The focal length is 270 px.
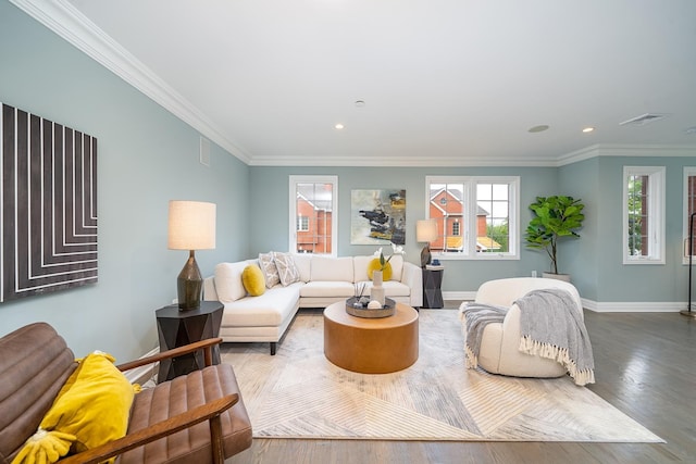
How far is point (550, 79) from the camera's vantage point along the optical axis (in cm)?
241

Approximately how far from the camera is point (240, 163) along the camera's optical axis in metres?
4.65

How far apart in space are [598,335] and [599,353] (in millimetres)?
635

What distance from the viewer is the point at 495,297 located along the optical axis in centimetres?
322

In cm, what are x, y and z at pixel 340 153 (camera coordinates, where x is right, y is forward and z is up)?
(-12, 477, 136)

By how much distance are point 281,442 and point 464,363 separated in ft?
5.77

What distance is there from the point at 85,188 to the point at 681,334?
6.16m

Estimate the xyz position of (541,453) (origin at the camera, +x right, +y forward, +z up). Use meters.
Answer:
(1.10, 1.57, -1.27)

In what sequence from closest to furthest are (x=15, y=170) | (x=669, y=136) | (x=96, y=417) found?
(x=96, y=417), (x=15, y=170), (x=669, y=136)

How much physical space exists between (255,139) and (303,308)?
2.66 meters

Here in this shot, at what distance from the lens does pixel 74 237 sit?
1744 millimetres

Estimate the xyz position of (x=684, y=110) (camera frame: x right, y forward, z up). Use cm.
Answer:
(372, 304, 135)

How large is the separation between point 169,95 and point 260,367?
2.72 m

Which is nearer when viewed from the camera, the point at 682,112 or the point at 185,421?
the point at 185,421

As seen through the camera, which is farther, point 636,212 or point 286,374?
point 636,212

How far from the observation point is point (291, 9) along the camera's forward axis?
5.44 feet

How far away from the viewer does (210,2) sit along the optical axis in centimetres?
160

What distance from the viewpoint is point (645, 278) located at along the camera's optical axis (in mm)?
4293

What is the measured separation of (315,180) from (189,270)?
10.5 ft

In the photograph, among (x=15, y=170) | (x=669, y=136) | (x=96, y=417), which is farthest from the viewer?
(x=669, y=136)

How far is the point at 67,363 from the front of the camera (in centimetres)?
129

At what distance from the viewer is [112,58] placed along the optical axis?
6.66 ft

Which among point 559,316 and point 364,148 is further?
point 364,148
